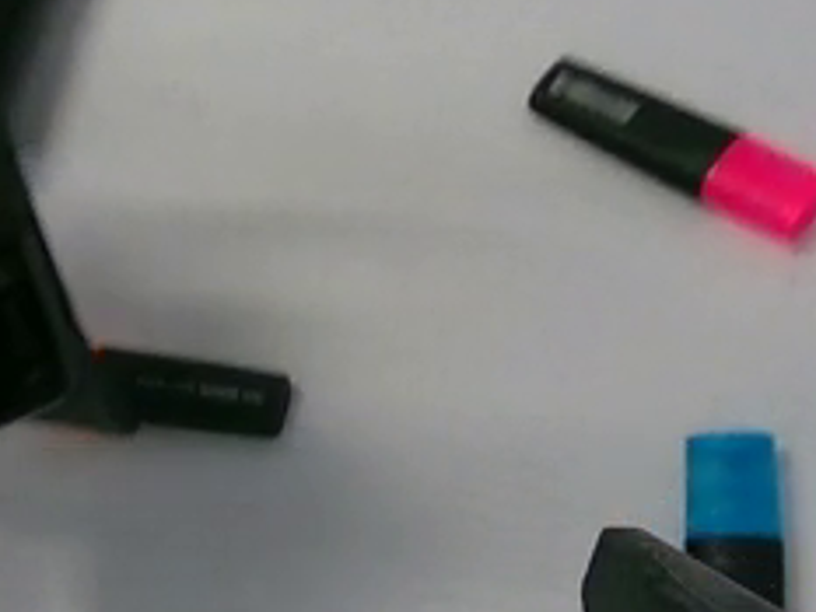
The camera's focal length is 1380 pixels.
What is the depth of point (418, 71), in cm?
51.2
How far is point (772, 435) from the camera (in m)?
0.410
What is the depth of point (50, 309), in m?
0.380
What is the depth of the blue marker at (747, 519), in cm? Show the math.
Actual size ~ 2.6 cm
Opposite edges: (688, 519), (782, 519)
Size in the image = 782 - 688 = 94 px
Distance = focal length * actual size / size in the image = 1380 * 2.6 / 94 = 38.2 cm
